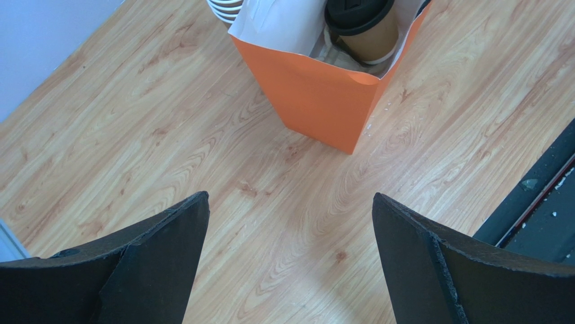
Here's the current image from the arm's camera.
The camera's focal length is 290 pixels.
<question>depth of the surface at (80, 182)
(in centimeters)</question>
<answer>48.7</answer>
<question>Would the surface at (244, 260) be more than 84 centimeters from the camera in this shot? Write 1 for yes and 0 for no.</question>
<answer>0</answer>
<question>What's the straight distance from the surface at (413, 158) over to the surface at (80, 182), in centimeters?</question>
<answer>54.3</answer>
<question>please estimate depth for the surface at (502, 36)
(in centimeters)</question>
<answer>45.3</answer>
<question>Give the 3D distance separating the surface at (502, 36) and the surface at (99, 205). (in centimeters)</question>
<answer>70.1</answer>
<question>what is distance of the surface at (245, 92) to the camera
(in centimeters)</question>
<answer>48.2</answer>
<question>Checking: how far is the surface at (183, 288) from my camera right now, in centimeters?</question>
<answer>11.4</answer>
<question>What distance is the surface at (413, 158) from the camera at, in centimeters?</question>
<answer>43.6</answer>
